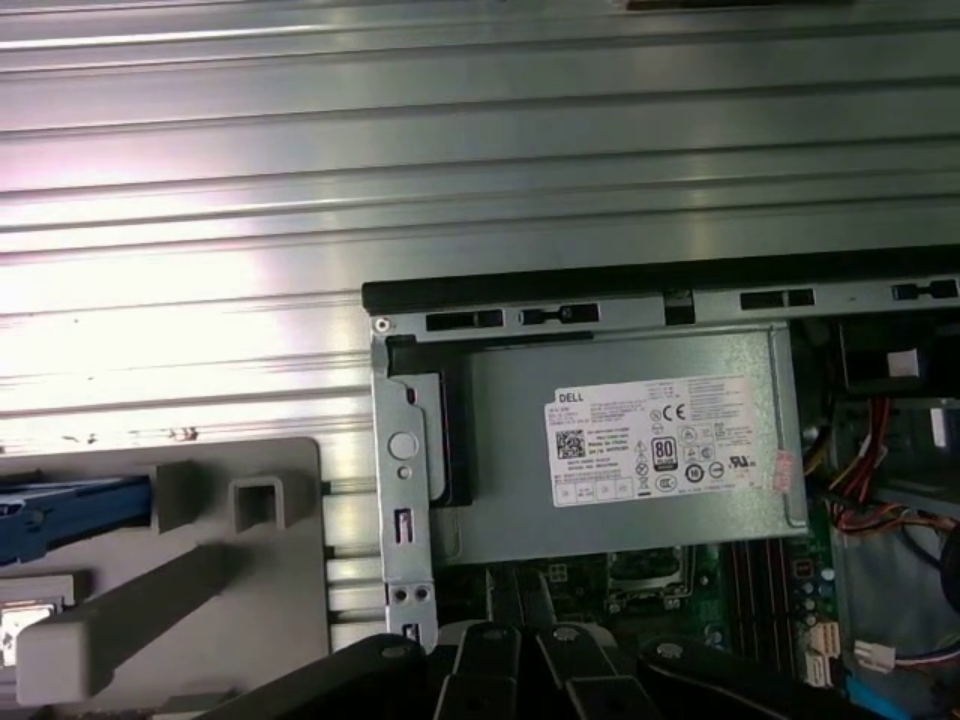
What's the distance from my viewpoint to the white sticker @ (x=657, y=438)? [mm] 215 mm
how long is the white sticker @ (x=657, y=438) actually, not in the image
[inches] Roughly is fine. 3 in
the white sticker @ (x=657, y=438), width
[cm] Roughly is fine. 4 cm
